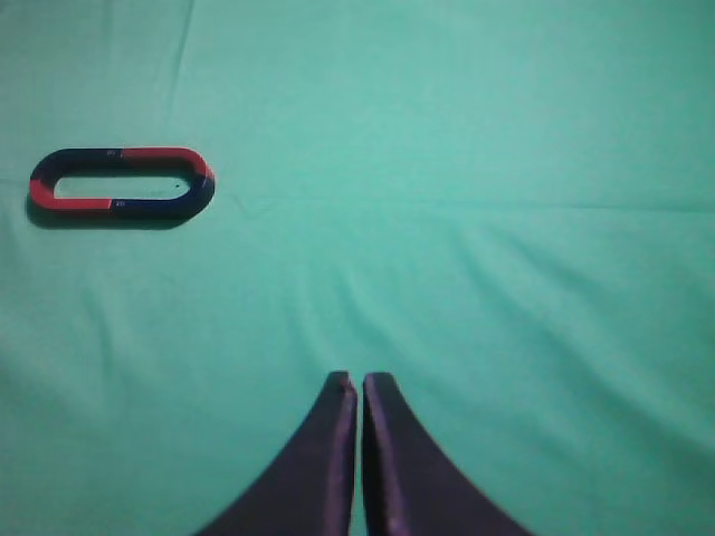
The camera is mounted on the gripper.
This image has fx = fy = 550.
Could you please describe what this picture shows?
Two red and dark blue U-shaped magnets lie end to end in a closed loop on a green cloth, with the dark tips of a gripper visible at the bottom.
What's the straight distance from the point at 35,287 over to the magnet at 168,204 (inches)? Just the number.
5.0
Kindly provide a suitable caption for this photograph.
Red and dark blue horseshoe magnets on a green cloth.
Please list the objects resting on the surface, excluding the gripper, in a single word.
Magnets
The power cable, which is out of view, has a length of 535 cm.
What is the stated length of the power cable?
535 cm
